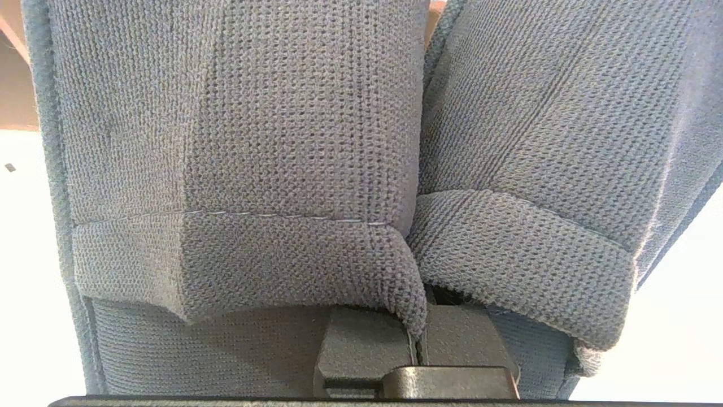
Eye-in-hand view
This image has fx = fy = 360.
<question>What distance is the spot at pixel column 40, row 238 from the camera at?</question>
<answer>76.9 centimeters</answer>
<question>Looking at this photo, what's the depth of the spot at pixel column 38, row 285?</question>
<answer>71.5 centimeters</answer>
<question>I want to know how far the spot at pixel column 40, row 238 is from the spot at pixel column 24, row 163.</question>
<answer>23.7 centimeters</answer>
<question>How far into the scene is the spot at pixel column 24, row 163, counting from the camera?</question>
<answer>87.1 centimeters</answer>
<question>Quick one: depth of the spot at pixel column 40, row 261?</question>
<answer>74.2 centimeters</answer>
